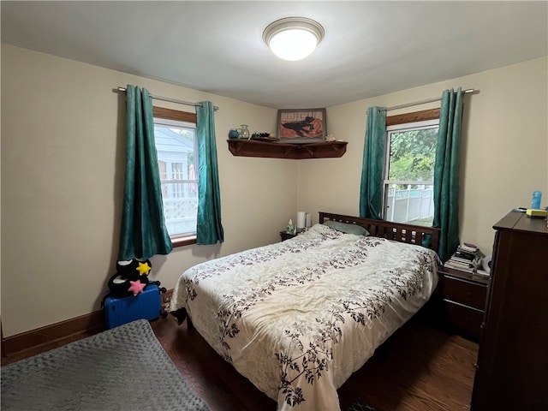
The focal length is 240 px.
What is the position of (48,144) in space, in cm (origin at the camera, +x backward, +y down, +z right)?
(-205, -51, -189)

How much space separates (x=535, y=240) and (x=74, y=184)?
10.3 ft

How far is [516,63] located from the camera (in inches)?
84.7

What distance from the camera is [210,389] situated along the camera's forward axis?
170 cm

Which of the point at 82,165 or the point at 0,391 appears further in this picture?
the point at 82,165

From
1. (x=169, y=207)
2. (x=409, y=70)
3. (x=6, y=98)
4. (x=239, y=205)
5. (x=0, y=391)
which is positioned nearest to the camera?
(x=0, y=391)

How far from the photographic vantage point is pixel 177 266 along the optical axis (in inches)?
113

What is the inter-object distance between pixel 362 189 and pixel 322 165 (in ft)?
2.76

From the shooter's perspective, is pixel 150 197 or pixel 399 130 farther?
pixel 399 130

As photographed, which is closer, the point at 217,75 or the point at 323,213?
the point at 217,75

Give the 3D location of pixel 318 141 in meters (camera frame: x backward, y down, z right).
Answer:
(-3.50, -0.91, 0.64)

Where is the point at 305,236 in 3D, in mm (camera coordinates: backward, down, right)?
(-3137, 401, 401)

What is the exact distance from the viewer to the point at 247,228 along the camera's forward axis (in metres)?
3.50

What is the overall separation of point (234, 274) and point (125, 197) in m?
1.31

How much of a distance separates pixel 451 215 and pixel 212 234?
8.49 ft

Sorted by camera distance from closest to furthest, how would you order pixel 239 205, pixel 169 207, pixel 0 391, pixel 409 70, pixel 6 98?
pixel 0 391, pixel 6 98, pixel 409 70, pixel 169 207, pixel 239 205

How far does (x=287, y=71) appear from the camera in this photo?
2309mm

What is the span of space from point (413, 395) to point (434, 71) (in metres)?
2.69

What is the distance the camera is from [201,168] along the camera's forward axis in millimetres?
2854

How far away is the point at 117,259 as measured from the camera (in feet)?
8.02

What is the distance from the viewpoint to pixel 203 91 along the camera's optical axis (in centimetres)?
289

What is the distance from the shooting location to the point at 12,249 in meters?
1.97

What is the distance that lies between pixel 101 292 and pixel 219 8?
8.59 feet
